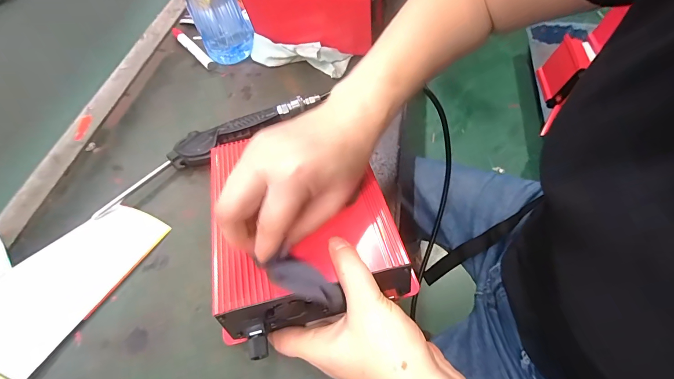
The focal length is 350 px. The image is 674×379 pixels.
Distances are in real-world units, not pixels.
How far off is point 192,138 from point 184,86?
0.430 feet

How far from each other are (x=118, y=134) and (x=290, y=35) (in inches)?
10.46

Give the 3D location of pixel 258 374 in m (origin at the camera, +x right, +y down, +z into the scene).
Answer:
(-0.063, 0.149, 0.283)

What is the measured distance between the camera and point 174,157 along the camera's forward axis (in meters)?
0.401

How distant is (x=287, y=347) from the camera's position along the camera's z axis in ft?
0.848

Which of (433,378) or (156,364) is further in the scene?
(156,364)

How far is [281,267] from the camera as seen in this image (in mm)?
229

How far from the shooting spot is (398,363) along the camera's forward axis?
0.210 m

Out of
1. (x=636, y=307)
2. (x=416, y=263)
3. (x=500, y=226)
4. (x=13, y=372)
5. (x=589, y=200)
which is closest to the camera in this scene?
(x=636, y=307)

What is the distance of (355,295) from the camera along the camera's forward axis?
0.230 meters

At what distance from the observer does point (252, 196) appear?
216mm

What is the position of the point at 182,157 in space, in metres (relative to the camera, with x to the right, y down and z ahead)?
(-0.177, -0.036, 0.401)

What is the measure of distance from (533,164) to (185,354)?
1.174 m

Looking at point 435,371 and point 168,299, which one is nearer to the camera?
point 435,371

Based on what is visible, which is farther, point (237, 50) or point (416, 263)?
point (416, 263)

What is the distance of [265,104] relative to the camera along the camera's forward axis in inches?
18.62

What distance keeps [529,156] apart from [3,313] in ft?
4.241

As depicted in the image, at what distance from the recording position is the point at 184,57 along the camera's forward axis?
0.530 metres

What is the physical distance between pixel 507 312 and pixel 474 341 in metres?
0.076

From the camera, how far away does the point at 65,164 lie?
42.5cm

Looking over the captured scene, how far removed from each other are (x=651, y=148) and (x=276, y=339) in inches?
10.40

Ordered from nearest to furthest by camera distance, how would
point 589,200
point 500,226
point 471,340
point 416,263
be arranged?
1. point 589,200
2. point 471,340
3. point 500,226
4. point 416,263

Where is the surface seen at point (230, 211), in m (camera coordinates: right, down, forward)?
(-0.065, 0.014, 0.215)
